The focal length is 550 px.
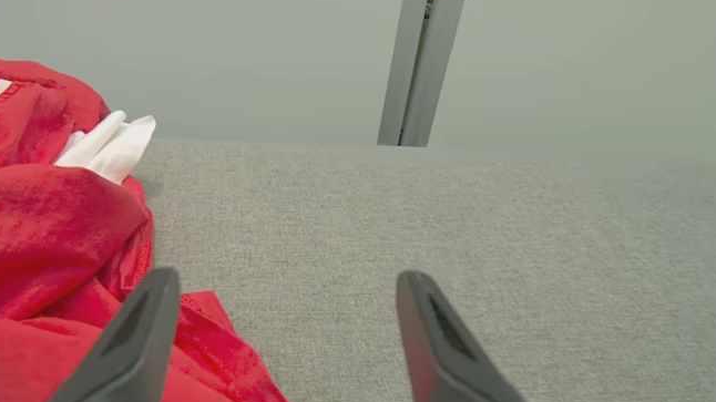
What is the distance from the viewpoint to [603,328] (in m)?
0.290

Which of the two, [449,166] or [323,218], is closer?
[323,218]

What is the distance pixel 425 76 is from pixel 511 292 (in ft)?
1.720

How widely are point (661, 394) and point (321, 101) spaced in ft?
1.917

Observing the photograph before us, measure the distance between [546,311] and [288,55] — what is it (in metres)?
0.531

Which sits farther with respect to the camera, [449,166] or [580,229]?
[449,166]

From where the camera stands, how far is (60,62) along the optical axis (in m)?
0.663

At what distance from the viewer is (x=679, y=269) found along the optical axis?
0.352 meters

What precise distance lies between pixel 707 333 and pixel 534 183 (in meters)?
0.171

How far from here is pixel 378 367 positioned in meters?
0.242

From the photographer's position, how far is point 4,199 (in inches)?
7.65

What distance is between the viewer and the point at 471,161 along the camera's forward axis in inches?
18.57

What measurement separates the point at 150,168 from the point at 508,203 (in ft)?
0.839

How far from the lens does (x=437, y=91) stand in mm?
793

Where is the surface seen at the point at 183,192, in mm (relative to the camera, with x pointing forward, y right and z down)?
(353, -117, -7)

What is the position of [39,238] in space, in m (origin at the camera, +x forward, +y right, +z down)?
(0.200, -0.128, 0.014)

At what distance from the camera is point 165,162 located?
396mm

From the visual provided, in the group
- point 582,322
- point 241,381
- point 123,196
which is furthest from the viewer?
point 582,322

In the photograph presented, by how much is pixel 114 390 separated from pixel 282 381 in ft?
0.533

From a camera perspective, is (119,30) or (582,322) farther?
(119,30)

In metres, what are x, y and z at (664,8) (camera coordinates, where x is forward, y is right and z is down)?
(0.797, 0.396, -0.250)

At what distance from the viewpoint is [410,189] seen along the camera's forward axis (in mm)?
400

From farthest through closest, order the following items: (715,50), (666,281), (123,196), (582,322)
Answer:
(715,50) > (666,281) > (582,322) > (123,196)
